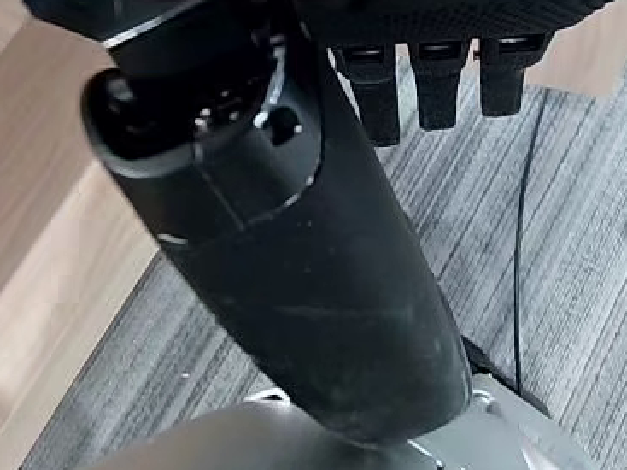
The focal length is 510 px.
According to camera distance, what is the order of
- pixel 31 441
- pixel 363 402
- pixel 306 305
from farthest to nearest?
pixel 31 441 > pixel 363 402 > pixel 306 305

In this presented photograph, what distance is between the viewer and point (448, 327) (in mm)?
106

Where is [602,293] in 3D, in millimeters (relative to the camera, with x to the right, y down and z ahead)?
(278, 57, 471)

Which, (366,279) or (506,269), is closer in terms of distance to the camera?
(366,279)

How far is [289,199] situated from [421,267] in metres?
0.037

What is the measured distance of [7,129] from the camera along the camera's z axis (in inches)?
25.51

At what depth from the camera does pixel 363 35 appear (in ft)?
0.195

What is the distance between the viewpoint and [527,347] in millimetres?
486

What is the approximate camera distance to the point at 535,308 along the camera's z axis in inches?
19.24

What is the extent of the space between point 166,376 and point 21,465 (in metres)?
0.190

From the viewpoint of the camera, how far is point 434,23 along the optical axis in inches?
2.30

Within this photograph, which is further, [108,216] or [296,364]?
[108,216]

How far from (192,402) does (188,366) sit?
37mm

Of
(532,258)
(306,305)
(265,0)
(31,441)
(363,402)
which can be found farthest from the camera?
(31,441)

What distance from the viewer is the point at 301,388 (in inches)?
3.59

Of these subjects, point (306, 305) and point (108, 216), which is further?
point (108, 216)

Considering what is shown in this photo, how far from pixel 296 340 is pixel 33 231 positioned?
1.995 ft

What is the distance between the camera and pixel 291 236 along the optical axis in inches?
2.59

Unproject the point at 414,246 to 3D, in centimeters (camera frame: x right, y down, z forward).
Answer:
(1.8, 0.2, 8.9)

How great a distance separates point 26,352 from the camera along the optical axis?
586 millimetres

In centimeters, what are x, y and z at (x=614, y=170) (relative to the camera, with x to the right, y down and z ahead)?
(30.6, -6.5, 48.4)

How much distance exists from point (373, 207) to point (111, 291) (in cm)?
58.0
